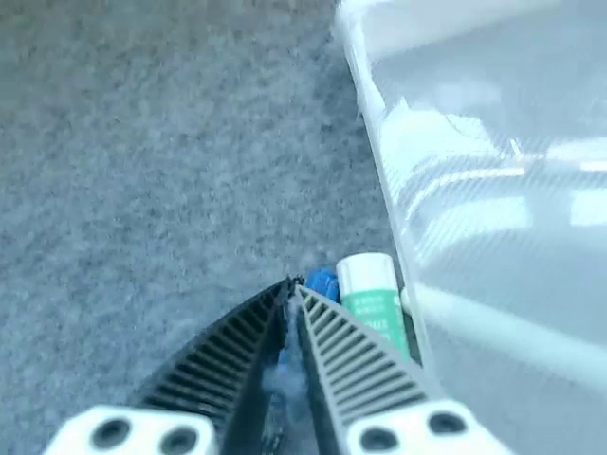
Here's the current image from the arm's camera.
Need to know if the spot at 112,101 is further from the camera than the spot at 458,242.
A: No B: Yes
B: Yes
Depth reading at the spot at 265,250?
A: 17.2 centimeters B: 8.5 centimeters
A: 17.2 centimeters
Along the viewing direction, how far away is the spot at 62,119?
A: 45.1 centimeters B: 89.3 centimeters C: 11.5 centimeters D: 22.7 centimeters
D: 22.7 centimeters
